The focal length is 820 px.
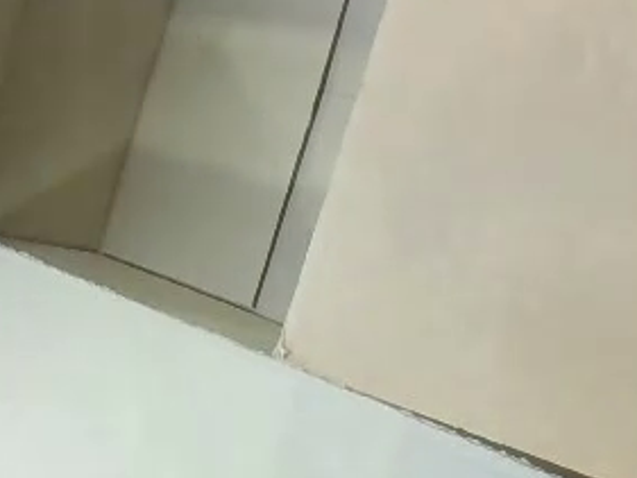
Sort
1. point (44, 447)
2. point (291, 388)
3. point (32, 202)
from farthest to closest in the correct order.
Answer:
point (32, 202) > point (44, 447) > point (291, 388)

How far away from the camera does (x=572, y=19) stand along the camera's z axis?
0.761ft

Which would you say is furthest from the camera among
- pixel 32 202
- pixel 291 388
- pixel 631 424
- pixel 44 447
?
pixel 32 202

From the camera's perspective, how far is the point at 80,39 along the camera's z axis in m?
0.431

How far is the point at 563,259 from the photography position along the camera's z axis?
0.754ft

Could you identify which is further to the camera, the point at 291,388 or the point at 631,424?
the point at 291,388

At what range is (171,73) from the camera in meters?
0.480

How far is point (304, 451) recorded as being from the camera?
28.9 cm

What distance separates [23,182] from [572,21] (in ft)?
1.007

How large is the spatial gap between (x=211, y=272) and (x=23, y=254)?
0.105 m

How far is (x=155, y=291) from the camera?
1.304 ft

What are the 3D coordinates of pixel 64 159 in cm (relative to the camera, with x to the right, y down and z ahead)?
(-14.2, -4.7, 44.8)

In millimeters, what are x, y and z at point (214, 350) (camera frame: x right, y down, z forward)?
(-41, 43, 316)

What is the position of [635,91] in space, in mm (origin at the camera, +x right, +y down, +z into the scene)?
(93, -45, 228)

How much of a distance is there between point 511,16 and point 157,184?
0.930 feet

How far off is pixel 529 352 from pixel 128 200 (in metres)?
0.314

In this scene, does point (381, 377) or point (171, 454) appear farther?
point (171, 454)

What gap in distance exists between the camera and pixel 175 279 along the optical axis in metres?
0.457

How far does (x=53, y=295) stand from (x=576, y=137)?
0.818 ft

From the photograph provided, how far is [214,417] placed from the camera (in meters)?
0.312

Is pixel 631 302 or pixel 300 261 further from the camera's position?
pixel 300 261

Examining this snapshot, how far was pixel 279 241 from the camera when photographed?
16.70 inches

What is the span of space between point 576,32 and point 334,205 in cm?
9.0
